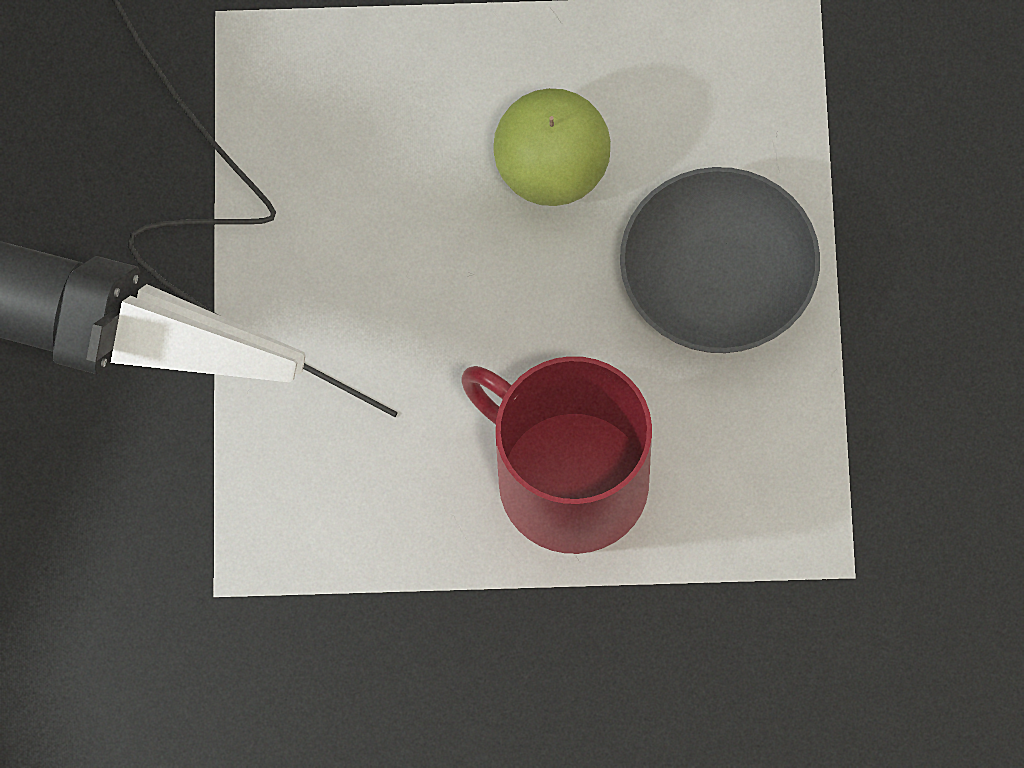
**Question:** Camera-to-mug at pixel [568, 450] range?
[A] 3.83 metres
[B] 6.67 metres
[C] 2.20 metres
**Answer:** [C] 2.20 metres

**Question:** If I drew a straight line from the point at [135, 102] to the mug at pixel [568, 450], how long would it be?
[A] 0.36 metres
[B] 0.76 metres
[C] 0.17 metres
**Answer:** [A] 0.36 metres

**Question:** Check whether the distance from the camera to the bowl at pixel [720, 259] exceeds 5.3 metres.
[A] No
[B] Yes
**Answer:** [A] No

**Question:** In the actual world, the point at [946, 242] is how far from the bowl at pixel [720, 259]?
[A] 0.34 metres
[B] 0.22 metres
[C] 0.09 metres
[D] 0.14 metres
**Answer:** [D] 0.14 metres

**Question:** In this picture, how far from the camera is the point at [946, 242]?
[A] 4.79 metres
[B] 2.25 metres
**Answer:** [B] 2.25 metres

